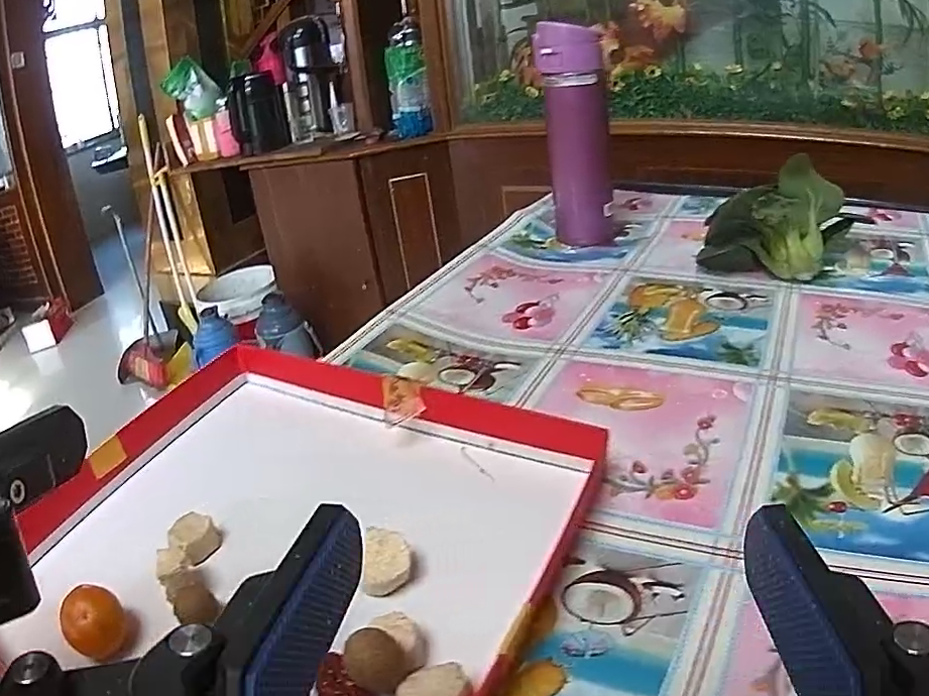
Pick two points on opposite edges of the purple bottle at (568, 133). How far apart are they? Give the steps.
Actual span ≈ 5.9 cm
Opposite edges: (546, 136), (607, 129)
Apparent span = √((607 − 546)² + (136 − 129)²) = 61 px
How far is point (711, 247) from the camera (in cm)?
52.0
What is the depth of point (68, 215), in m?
2.673
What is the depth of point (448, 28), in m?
1.413
